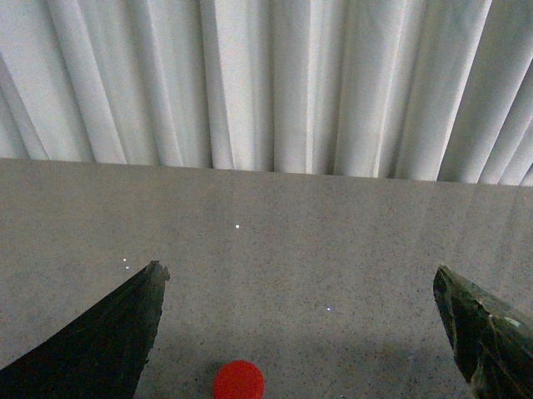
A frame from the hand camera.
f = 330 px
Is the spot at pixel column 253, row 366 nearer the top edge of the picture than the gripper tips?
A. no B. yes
A.
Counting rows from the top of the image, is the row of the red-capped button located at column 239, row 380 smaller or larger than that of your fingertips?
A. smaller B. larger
B.
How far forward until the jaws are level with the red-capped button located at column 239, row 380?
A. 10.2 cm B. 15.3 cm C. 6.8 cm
C.
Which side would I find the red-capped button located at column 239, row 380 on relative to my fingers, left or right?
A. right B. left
B.
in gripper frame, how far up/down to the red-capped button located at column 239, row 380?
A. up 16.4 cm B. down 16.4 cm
B.
